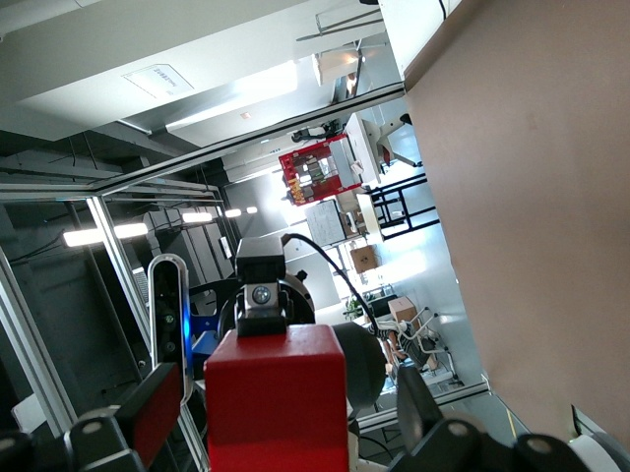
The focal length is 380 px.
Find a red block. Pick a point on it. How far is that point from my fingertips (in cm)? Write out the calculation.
Where the fingertips would meet: at (292, 376), depth ≈ 16.4 cm
Red block: at (274, 387), depth ≈ 14.9 cm
Forward = object depth - fingertip depth = 14.9 - 16.4 = -1.5 cm
Right of the fingertips ≈ -0.6 cm
Down from the fingertips ≈ -0.1 cm
Total distance = √(forward² + right² + down²) = √((-1.5)² + (-0.6)² + (-0.1)²) = 1.6 cm
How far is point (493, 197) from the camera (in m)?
0.942
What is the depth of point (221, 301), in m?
0.290
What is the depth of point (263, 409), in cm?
14.9
